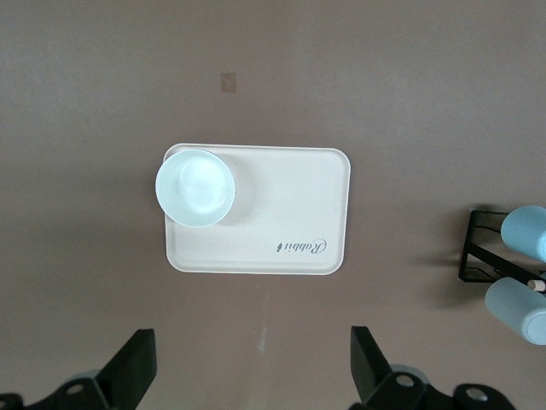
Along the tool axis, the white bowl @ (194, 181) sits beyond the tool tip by thirty-eight centimetres.
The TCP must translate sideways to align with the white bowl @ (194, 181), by twelve centimetres left.
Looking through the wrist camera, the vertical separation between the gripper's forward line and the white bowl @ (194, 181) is seven centimetres up.
